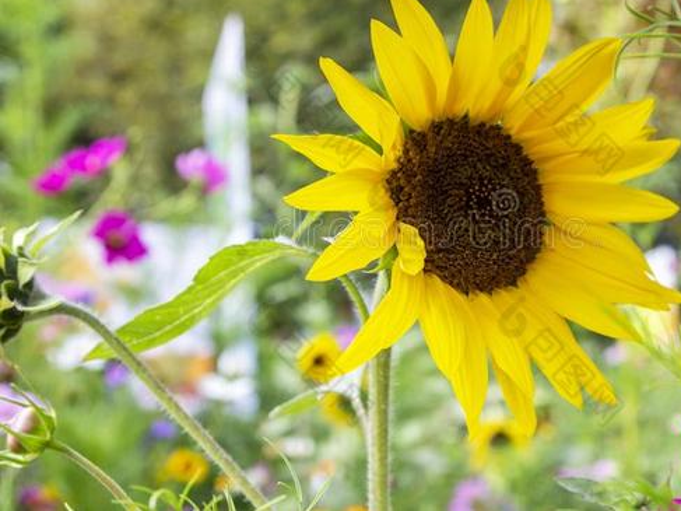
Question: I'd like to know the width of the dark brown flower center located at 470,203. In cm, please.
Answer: 6.1cm

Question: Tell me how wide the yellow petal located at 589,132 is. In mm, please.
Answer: 13mm

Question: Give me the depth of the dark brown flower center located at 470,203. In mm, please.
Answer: 563mm

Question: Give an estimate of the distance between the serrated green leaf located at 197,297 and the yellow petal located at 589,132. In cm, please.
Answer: 13.8cm

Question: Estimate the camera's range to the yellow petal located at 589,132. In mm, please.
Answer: 539mm

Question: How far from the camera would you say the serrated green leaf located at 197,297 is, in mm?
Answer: 541mm

